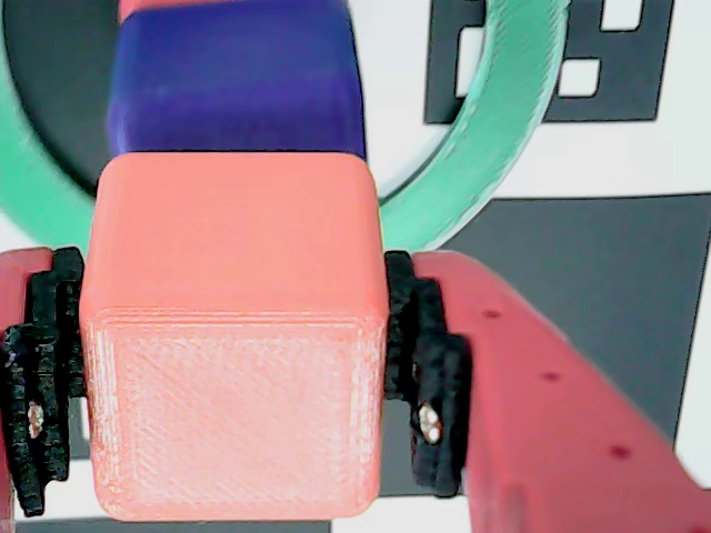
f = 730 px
Depth of the surface at (658, 267) from the viewer? Give it in cm. Answer: Maybe 13.9 centimeters.
How much distance lies between the surface at (670, 333) and the surface at (692, 273), point to point? Give it in cm. Answer: Best guess: 1.4 centimeters.
What is the direct line distance between the surface at (684, 243) and the surface at (658, 267)? Give it in cm. Answer: Somewhere around 0.7 centimeters.
Guess how far the surface at (670, 333) is from the lens. Give it in cm. Answer: Its depth is about 14.6 centimeters.
Range to the surface at (684, 243)? Give it in cm. Answer: Depth: 13.8 centimeters.
